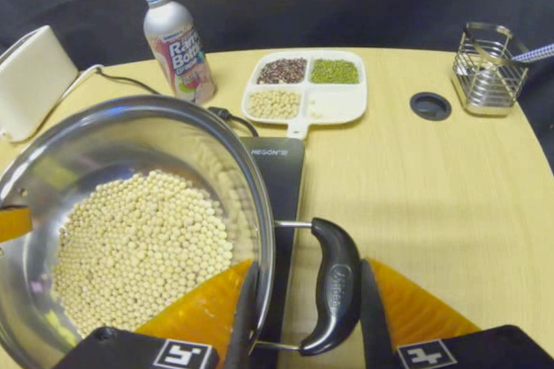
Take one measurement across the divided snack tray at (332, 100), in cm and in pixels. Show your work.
True size ≈ 15.7 cm
Edge pixels: (244, 94), (366, 94)
Apparent size = 366 − 244 = 122 px
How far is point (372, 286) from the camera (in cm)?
11.3
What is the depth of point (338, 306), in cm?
11.3
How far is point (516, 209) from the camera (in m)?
0.242
